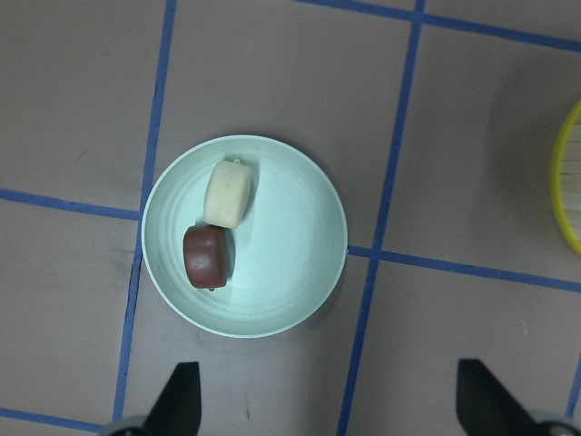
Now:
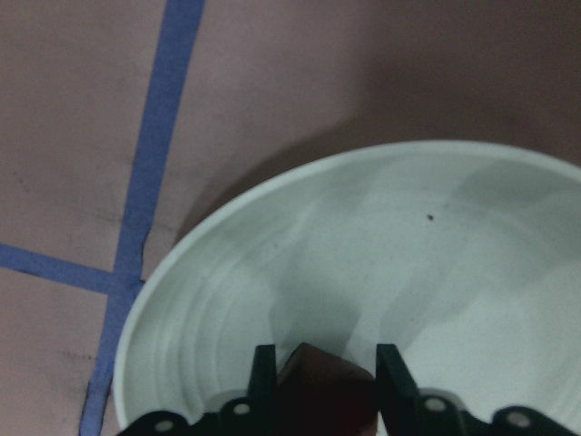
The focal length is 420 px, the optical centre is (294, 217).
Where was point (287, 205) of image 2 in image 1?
[197, 165]
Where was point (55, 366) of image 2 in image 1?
[119, 258]
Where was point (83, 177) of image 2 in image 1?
[129, 171]
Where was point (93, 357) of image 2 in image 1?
[134, 250]
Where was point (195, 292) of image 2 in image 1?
[171, 205]
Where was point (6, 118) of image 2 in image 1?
[105, 154]
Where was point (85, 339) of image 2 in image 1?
[131, 241]
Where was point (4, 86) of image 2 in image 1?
[105, 144]
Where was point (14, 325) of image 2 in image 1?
[103, 239]
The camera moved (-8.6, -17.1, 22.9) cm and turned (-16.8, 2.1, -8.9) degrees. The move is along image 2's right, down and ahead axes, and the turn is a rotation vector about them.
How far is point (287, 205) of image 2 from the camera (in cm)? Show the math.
Match in image 1: (197, 165)
Lens distortion: small
Without the rotation = (197, 165) rotated by (16.8, -2.1, 8.9) degrees = (191, 13)
Disparity in y = 13 - 205 = -192 px
Pixels from centre = 13 - 217 = -204 px
Depth = (focal length × move down - pixels from centre × move ahead) / disparity = (420 × (-17.1) - (-204) × 22.9) / (-192) = (-7182 - (-4671.6)) / (-192) = -2510.4 / (-192) = 13.1 cm
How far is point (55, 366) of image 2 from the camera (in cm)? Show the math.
Match in image 1: (119, 258)
Lens distortion: small
Without the rotation = (119, 258) rotated by (16.8, -2.1, 8.9) degrees = (101, 103)
Disparity in y = 103 - 366 = -263 px
Pixels from centre = 103 - 217 = -114 px
Depth = (focal length × move down - pixels from centre × move ahead) / disparity = (420 × (-17.1) - (-114) × 22.9) / (-263) = (-7182 - (-2610.6)) / (-263) = -4571.4 / (-263) = 17.4 cm
